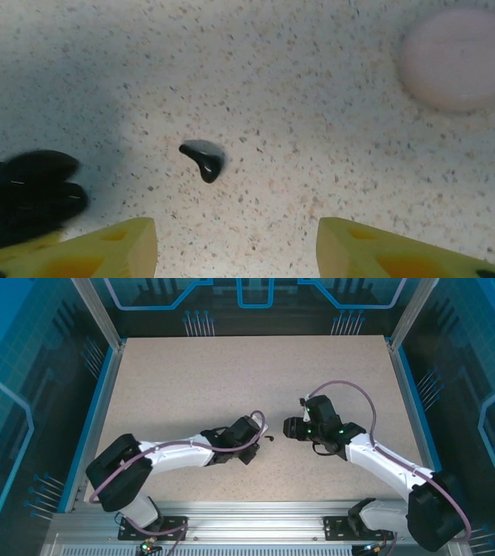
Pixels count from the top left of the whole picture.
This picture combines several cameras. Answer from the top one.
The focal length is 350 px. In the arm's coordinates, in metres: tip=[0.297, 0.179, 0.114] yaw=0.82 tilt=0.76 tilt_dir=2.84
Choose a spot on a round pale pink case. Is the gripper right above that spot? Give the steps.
Round pale pink case: pixel (463, 59)
Going straight down, the gripper lands at: (310, 205)
Gap right in the picture ≈ 0.074 m
Gap up in the picture ≈ 0.065 m
Picture right, in the arm's axes = (cos(yaw), sin(yaw)) = (cos(0.82), sin(0.82)) = (0.682, 0.731)
Picture up, in the arm's axes = (-sin(yaw), cos(yaw)) = (-0.731, 0.682)
Move = gap right * picture right + gap up * picture up = 0.074 * (0.682, 0.731) + 0.065 * (-0.731, 0.682) = (0.003, 0.098) m
Goal = tip + move = (0.297, 0.179) + (0.003, 0.098) = (0.300, 0.277) m
Length of the move = sqrt(0.003^2 + 0.098^2) = 0.098 m
Lined up (within 0.02 m)? 0.098 >= 0.02, so no
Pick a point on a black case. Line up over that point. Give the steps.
Black case: pixel (210, 170)
Going straight down, the gripper lands at: (310, 205)
Gap right in the picture ≈ -0.056 m
Gap up in the picture ≈ 0.020 m
Picture right, in the arm's axes = (cos(yaw), sin(yaw)) = (cos(0.82), sin(0.82)) = (0.682, 0.731)
Picture up, in the arm's axes = (-sin(yaw), cos(yaw)) = (-0.731, 0.682)
Move = gap right * picture right + gap up * picture up = -0.056 * (0.682, 0.731) + 0.020 * (-0.731, 0.682) = (-0.053, -0.027) m
Goal = tip + move = (0.297, 0.179) + (-0.053, -0.027) = (0.244, 0.152) m
Length of the move = sqrt((-0.053)^2 + (-0.027)^2) = 0.059 m
Lined up before the move (within 0.02 m)? 0.059 >= 0.02, so no
